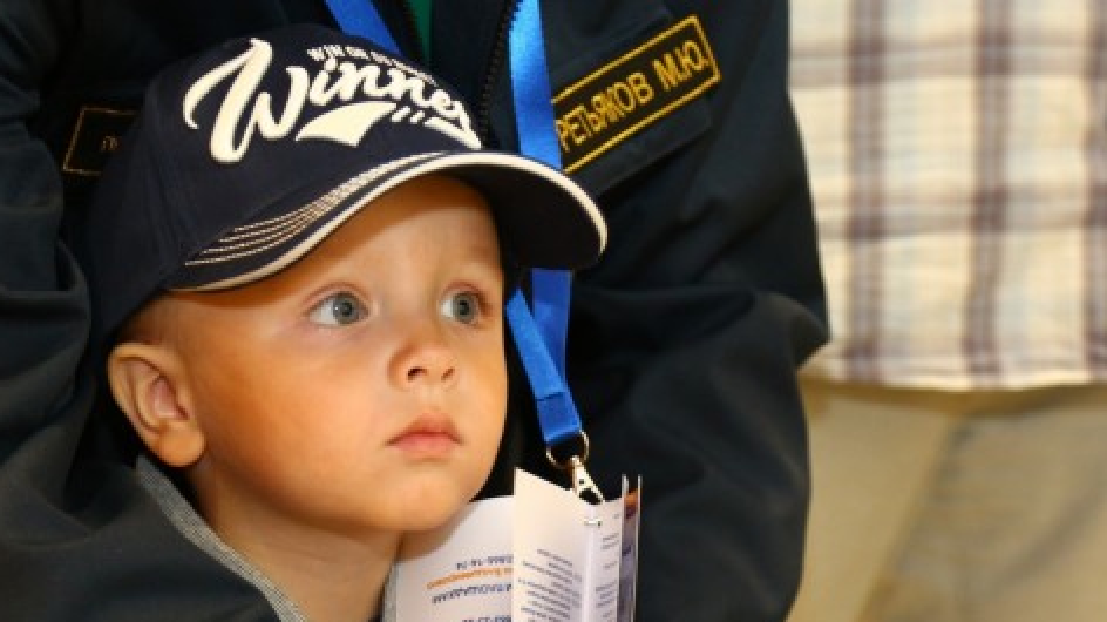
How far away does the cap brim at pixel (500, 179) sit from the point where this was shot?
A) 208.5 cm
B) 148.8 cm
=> B) 148.8 cm
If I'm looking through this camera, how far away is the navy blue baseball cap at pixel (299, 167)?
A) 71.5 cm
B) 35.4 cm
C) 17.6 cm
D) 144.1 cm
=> D) 144.1 cm
